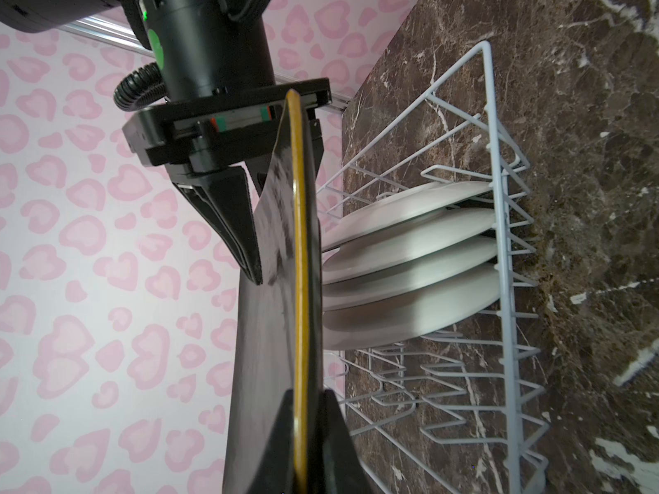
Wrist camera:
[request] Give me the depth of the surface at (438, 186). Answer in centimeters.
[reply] Roughly 24.7 cm.
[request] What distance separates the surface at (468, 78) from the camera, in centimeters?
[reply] It's about 36.1 cm away.
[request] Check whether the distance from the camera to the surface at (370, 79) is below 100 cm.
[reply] Yes
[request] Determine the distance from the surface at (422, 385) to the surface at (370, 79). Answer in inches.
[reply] 21.7 in or so.
